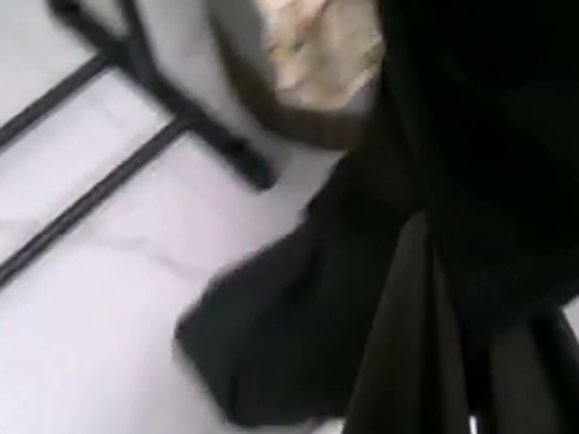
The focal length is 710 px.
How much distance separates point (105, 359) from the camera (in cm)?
82.9

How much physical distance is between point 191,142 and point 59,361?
0.316 m

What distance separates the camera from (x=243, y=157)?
0.920 metres

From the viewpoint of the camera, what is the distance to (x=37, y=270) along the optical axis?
87.6cm

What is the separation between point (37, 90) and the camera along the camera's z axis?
0.988 m

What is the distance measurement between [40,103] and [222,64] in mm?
239

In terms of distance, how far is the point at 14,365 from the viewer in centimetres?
82.7

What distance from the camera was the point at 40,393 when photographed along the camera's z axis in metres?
0.813

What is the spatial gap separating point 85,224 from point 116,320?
13.0 centimetres

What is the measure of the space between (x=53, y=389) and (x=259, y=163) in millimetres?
356

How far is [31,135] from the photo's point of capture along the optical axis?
3.139 feet

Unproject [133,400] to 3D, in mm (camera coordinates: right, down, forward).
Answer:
(-169, 204, 809)

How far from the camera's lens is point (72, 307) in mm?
856

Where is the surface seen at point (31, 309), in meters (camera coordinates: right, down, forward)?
(-0.290, 0.107, 0.855)

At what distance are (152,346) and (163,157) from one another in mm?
248

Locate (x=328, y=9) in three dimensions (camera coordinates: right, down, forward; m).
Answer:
(0.028, -0.140, 0.486)

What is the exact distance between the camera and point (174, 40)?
1.033 meters
